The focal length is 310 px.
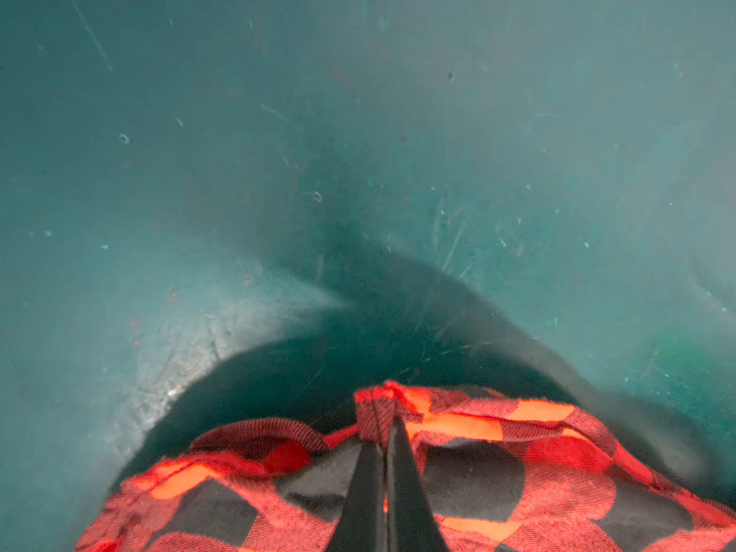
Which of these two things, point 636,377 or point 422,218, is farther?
point 636,377

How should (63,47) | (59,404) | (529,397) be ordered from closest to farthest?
(63,47)
(59,404)
(529,397)

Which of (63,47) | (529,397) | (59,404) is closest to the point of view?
(63,47)

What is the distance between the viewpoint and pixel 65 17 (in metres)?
0.087

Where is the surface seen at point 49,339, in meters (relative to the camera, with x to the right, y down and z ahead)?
(-0.104, 0.019, 0.107)

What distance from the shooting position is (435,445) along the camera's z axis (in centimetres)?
12.4

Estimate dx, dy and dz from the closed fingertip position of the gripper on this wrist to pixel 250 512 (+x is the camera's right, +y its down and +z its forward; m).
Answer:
(-0.047, 0.031, 0.022)

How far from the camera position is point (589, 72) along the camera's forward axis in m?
0.109

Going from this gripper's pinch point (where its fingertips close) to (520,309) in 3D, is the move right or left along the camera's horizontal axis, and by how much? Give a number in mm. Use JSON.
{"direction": "right", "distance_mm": 62}

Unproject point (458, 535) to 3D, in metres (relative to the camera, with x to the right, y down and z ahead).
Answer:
(0.041, 0.108, 0.137)

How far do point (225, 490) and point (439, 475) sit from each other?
80 millimetres

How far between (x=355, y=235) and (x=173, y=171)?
0.198 feet

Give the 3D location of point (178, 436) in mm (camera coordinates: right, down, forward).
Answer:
(-72, 57, 123)

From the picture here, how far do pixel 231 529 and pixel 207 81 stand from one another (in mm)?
143

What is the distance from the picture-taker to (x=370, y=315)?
0.400 ft

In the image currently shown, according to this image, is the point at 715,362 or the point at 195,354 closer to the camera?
the point at 195,354

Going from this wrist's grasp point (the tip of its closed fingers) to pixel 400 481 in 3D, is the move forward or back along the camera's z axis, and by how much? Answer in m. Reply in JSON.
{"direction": "back", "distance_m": 0.023}

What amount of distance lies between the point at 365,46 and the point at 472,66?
0.037 meters

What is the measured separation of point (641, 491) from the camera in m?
0.132

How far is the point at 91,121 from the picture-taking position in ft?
0.307

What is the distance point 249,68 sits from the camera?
0.095 meters

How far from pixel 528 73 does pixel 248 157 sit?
102 millimetres

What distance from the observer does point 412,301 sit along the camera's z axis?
0.123 metres

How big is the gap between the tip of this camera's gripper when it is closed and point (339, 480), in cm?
2.8

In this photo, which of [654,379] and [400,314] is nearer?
[400,314]

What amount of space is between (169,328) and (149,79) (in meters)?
0.073

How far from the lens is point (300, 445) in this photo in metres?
0.118
